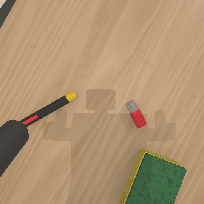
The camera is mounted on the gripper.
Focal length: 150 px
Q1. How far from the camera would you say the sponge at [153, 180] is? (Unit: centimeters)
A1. 18.4

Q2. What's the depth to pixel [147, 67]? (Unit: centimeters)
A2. 21.0

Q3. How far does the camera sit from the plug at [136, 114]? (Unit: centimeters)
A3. 19.9

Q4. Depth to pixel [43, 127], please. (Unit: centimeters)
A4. 21.0

